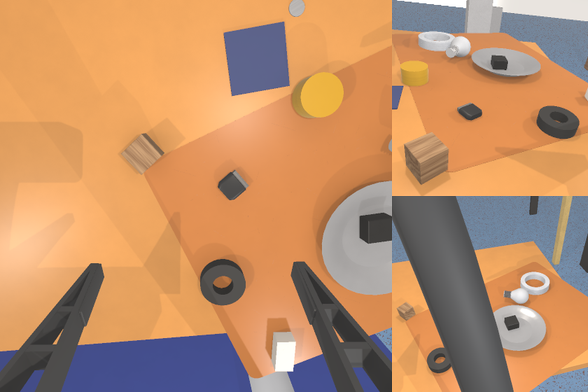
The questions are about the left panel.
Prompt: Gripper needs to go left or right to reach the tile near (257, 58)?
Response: right

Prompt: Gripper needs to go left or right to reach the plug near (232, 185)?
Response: right

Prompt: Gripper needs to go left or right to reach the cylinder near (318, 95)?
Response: right

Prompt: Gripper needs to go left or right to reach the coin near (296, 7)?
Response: right

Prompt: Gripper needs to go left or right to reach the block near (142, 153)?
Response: left

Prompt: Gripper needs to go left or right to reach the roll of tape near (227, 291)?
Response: right

